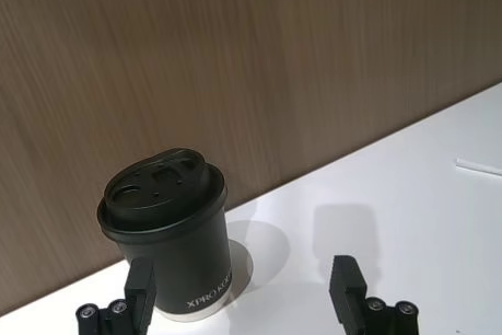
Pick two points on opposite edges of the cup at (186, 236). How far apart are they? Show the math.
Actual span ~ 11.5 cm
Opposite edges: (134, 164), (227, 293)
Span in pixels = sqrt((227 - 134)**2 + (293 - 164)**2) = 159 px
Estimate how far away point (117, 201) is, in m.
0.276
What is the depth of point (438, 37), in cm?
47.5
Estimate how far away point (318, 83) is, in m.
0.427
